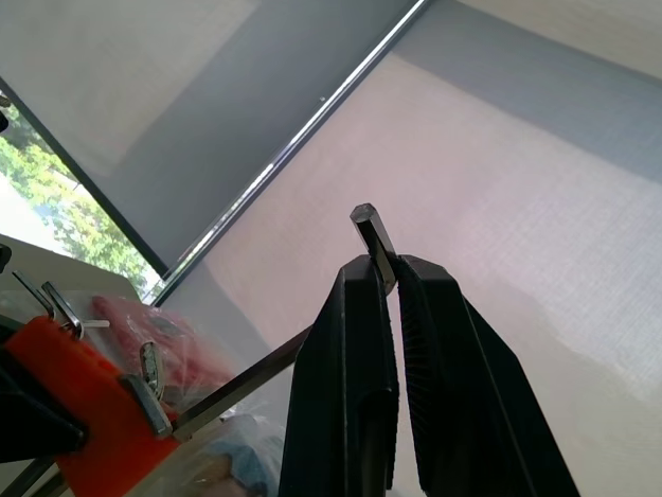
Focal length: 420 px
From the camera's viewpoint, is the surface at (567,16) closer in than the surface at (265,223)? Reply YES or NO. YES
Compute the norm of the vector from the surface at (113,379) to the surface at (608,314). 61.2cm
depth from camera for the surface at (608,314) 55.9cm
Tell me the distance from the camera to the surface at (632,195). 58.3cm
What depth would a depth sensor at the camera report for the surface at (113,379)? 13.7cm
